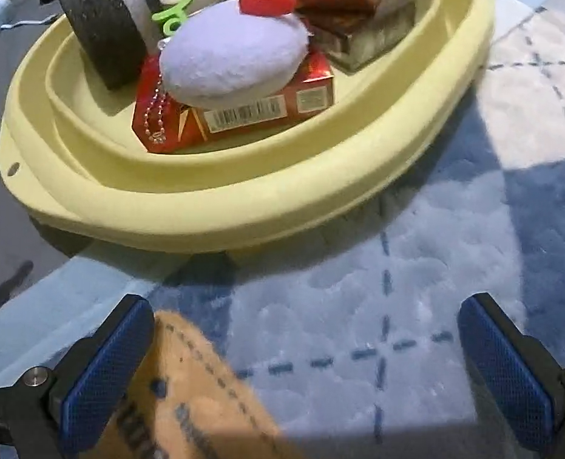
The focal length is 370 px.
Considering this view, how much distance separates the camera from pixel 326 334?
11.4 centimetres

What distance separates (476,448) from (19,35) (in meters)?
0.456

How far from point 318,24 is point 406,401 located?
0.166 meters

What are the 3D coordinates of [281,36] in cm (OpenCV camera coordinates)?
(-0.1, -6.8, 11.9)

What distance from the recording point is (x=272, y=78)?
4.74 inches

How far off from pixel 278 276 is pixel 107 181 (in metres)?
0.078

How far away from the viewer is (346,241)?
0.424ft

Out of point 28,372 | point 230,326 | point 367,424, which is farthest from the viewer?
point 230,326

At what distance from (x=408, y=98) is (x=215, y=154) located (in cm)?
6.5

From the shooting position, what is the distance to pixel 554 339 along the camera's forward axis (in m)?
0.097

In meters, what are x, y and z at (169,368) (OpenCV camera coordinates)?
(-0.037, 0.046, 0.112)

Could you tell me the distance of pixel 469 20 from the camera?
12.9 cm

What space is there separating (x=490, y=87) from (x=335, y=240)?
112 millimetres

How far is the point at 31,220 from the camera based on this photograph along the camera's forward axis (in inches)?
6.06

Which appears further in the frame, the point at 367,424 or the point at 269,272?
the point at 269,272

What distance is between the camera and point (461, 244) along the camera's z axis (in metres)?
0.122

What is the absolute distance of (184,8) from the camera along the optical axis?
15.4 cm

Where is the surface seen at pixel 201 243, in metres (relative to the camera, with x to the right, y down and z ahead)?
(-0.023, 0.004, 0.106)

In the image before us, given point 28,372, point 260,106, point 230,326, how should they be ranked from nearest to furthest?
point 28,372, point 230,326, point 260,106

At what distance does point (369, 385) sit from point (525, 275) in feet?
0.219

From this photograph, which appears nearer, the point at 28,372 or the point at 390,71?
the point at 28,372

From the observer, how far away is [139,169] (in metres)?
0.126

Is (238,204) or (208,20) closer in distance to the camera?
(238,204)
